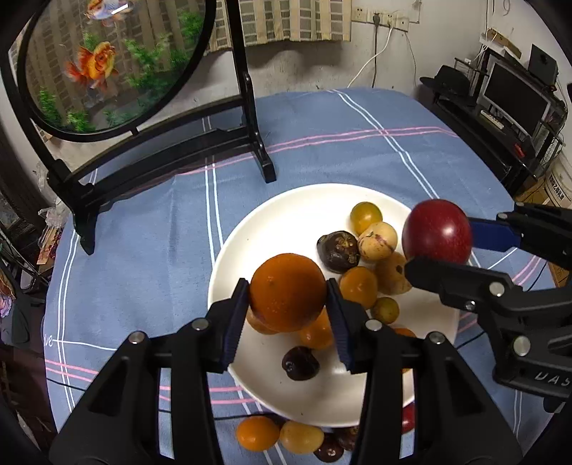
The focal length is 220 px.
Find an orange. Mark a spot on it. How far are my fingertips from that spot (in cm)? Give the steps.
Where the fingertips would meet: at (285, 284), depth ≈ 13.1 cm
Orange: at (289, 284), depth ≈ 10.5 cm
Forward = object depth − fingertip depth = 10.5 − 13.1 = -2.6 cm
Right of the fingertips ≈ 0.2 cm
Down from the fingertips ≈ -0.6 cm
Distance = √(forward² + right² + down²) = √((-2.6)² + 0.2² + (-0.6)²) = 2.7 cm
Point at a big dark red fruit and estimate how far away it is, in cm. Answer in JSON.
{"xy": [438, 228], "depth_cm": 8.4}
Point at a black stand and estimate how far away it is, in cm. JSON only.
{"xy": [124, 180], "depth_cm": 28.5}
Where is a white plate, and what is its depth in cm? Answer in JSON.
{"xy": [290, 221], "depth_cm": 25.0}
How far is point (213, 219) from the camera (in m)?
0.280
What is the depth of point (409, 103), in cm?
43.0
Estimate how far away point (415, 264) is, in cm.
8.8
